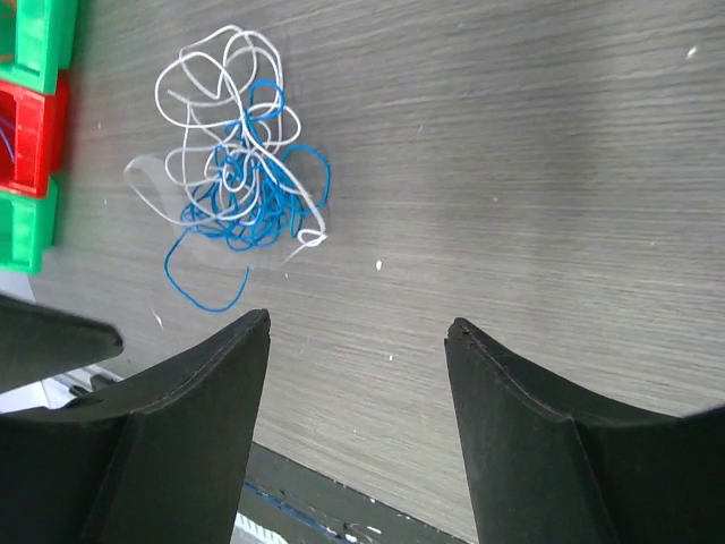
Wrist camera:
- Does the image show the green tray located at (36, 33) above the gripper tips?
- Yep.
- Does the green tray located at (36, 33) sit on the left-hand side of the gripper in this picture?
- Yep.
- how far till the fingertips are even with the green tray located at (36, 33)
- 271 mm.
